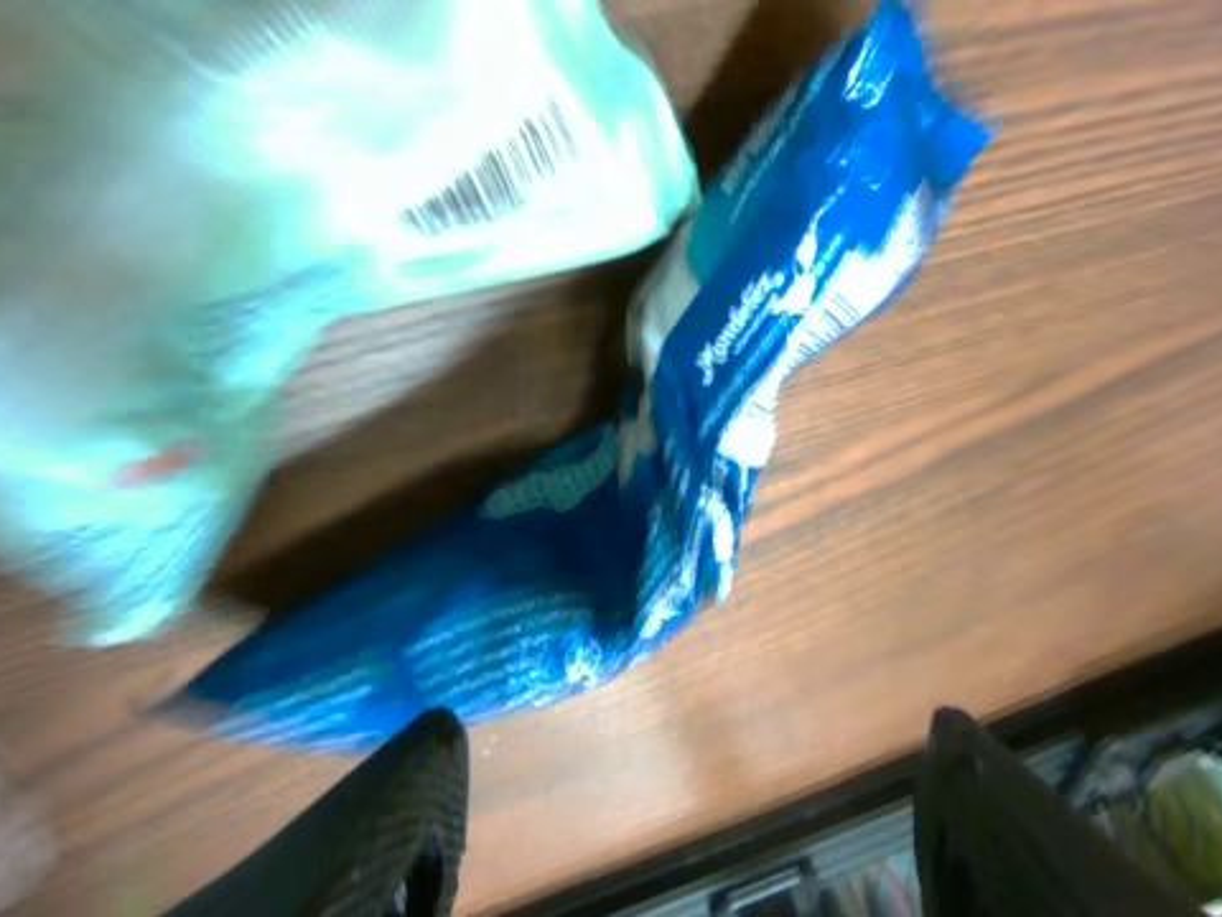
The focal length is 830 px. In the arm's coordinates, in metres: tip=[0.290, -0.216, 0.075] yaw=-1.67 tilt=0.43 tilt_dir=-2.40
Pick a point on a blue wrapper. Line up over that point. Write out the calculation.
Blue wrapper: pixel (543, 589)
Where the gripper would land: (533, 356)
Gap right in the picture ≈ -0.008 m
Gap up in the picture ≈ -0.025 m
Picture right, in the arm's axes = (cos(yaw), sin(yaw)) = (cos(-1.67), sin(-1.67)) = (-0.099, -0.995)
Picture up, in the arm's axes = (-sin(yaw), cos(yaw)) = (0.995, -0.099)
Move = gap right × picture right + gap up × picture up = -0.008 × (-0.099, -0.995) + (-0.025) × (0.995, -0.099) = (-0.024, 0.010) m
Target = tip + move = (0.290, -0.216) + (-0.024, 0.010) = (0.266, -0.206) m
Length of the move = √((-0.024)² + 0.010²) = 0.026 m
Lined up before moving (within 0.02 m)? 0.026 ≥ 0.02, so no
